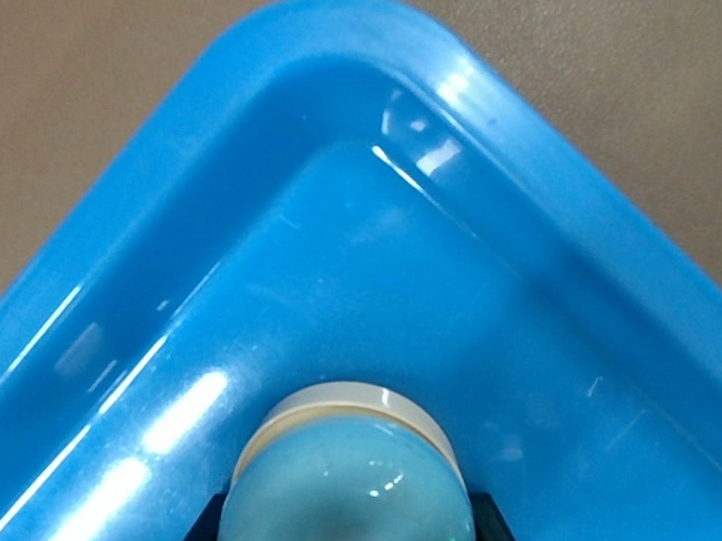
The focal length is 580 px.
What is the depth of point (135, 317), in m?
0.14
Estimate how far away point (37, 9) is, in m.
0.14
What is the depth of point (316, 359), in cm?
14.8
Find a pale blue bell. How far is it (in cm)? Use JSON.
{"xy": [344, 538], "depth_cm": 11.1}
